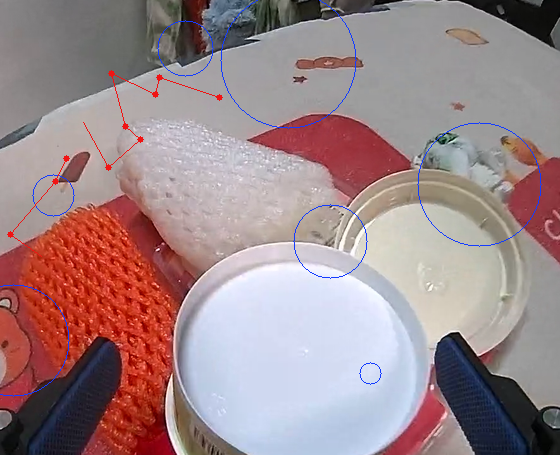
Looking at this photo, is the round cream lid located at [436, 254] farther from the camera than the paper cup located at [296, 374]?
Yes

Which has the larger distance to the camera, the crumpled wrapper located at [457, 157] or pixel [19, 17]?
Pixel [19, 17]

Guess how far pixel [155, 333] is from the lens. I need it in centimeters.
~15 cm

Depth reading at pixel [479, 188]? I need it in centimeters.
~18 cm

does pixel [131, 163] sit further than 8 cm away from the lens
Yes

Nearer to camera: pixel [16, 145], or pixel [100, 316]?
Pixel [100, 316]

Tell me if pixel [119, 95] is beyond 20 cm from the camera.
Yes

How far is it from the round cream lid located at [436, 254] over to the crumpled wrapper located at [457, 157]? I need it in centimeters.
~6 cm

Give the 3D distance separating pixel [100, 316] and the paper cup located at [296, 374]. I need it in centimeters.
~10 cm

